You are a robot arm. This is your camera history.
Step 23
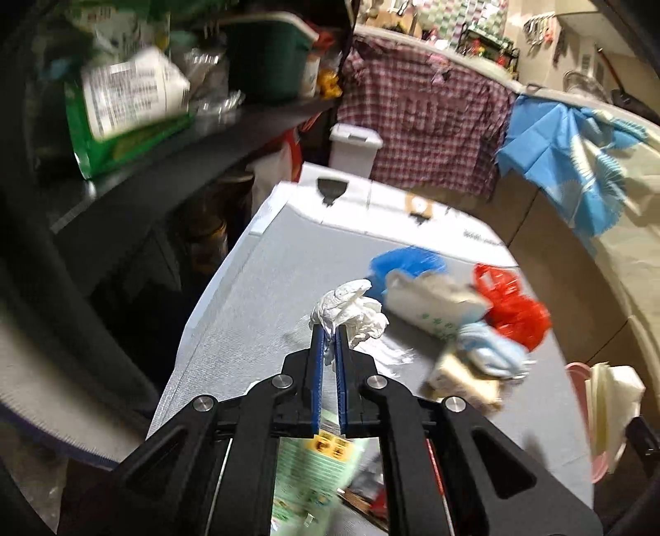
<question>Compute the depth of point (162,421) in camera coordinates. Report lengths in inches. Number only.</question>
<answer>4.8</answer>
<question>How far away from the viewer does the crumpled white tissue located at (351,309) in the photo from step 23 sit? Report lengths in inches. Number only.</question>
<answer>4.9</answer>
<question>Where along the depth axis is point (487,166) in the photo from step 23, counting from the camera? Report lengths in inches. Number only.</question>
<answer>37.7</answer>
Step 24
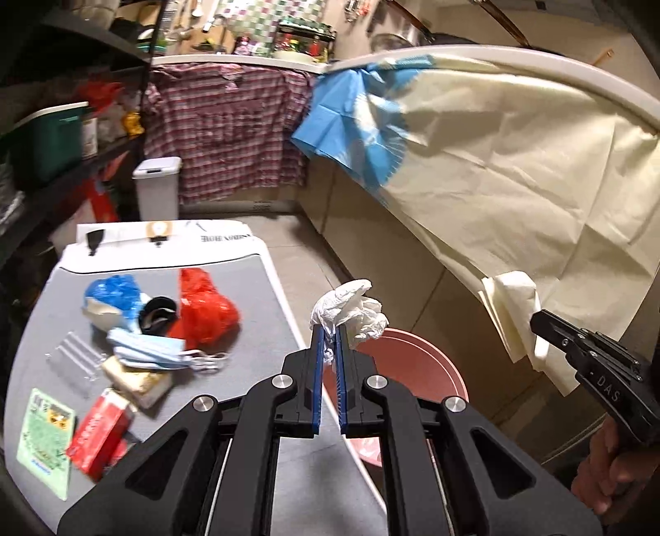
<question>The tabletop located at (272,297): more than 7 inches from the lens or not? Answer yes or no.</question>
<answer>yes</answer>
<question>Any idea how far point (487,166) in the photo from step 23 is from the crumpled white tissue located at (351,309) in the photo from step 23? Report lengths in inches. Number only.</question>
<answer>47.8</answer>
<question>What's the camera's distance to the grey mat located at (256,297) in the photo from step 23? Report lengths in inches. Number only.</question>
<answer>9.1</answer>
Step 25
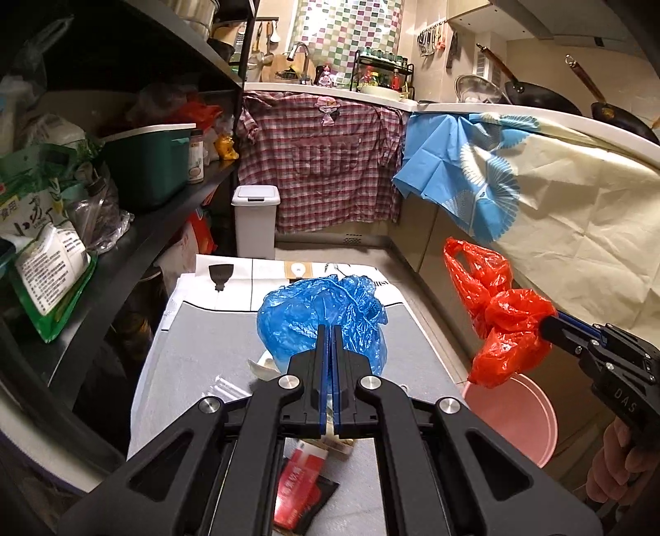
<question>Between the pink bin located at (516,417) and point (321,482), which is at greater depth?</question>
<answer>pink bin located at (516,417)</answer>
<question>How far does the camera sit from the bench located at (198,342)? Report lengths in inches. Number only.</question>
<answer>13.5</answer>
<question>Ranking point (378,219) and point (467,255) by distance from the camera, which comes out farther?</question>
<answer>point (378,219)</answer>
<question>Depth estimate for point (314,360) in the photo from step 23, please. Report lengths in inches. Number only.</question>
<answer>3.6</answer>
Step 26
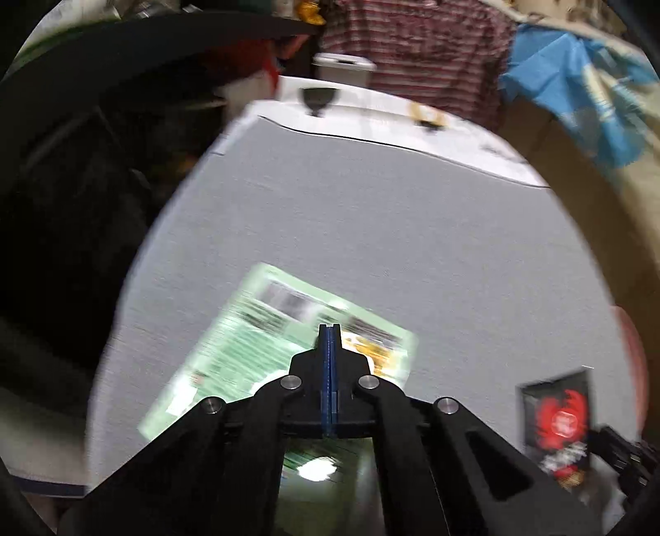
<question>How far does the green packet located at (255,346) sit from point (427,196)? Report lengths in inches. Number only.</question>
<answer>7.4</answer>
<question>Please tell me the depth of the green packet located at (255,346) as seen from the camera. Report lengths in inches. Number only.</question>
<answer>4.5</answer>
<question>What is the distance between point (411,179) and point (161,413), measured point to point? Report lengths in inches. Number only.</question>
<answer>10.2</answer>
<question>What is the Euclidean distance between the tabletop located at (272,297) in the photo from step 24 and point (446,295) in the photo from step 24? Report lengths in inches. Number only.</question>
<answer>13.8</answer>
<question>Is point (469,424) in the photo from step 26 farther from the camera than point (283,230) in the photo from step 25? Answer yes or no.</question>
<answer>no</answer>
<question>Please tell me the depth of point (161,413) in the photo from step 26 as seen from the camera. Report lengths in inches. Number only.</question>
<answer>3.2</answer>
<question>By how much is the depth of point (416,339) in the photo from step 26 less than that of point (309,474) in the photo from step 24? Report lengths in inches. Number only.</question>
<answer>2.1</answer>
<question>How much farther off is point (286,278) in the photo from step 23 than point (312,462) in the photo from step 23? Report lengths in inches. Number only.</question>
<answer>5.1</answer>
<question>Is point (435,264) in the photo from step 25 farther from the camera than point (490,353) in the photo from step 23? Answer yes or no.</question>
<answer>yes</answer>
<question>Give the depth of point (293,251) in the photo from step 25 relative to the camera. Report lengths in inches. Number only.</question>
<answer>50.4</answer>
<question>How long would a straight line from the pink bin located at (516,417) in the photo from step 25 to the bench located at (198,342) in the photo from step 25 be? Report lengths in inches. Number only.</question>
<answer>26.0</answer>
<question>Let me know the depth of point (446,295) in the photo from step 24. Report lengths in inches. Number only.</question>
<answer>19.4</answer>
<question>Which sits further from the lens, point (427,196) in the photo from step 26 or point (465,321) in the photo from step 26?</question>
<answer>point (427,196) in the photo from step 26</answer>
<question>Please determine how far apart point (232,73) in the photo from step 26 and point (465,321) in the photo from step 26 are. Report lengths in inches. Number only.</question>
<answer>20.6</answer>
